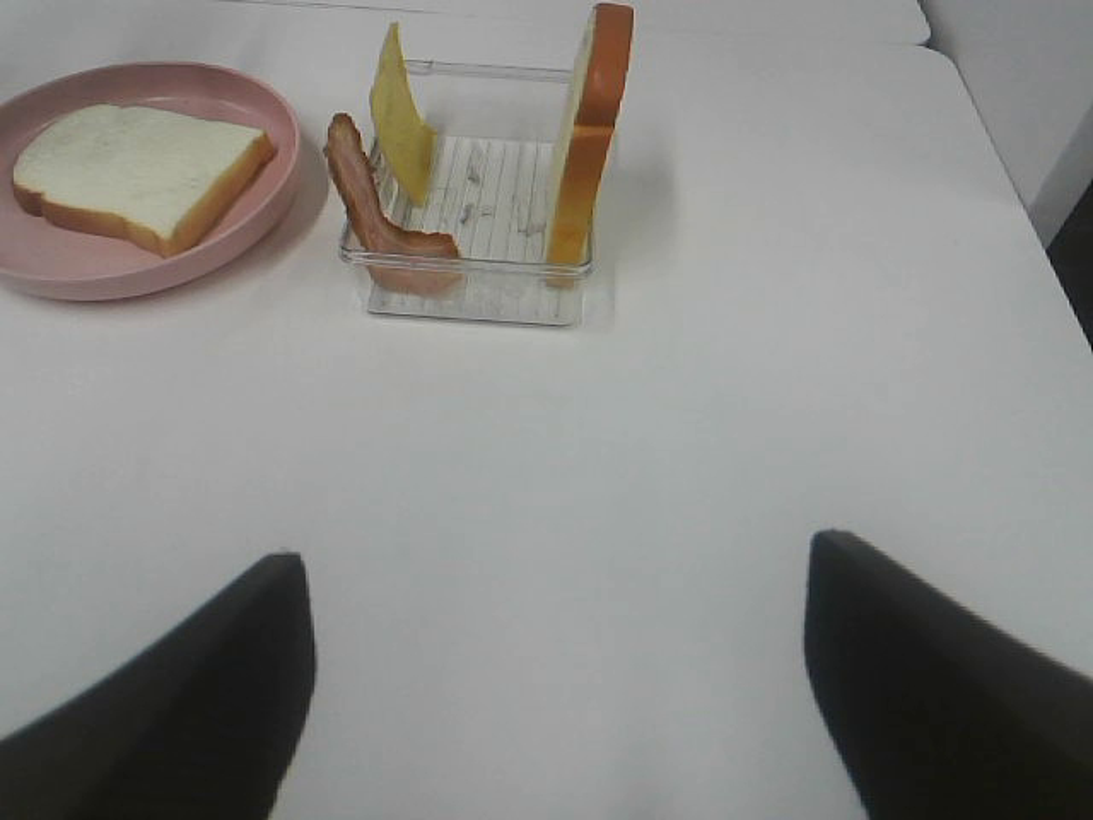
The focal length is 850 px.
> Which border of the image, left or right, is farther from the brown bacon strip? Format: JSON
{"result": "right"}
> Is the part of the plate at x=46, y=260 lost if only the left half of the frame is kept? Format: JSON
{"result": "no"}
